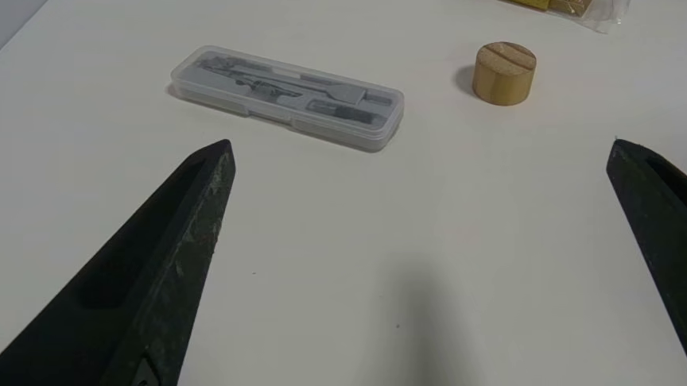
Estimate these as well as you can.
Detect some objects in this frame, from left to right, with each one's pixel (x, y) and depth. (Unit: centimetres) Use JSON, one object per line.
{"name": "clear plastic case", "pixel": [360, 114], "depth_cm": 25.4}
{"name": "wooden cylinder", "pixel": [503, 75], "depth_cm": 26.6}

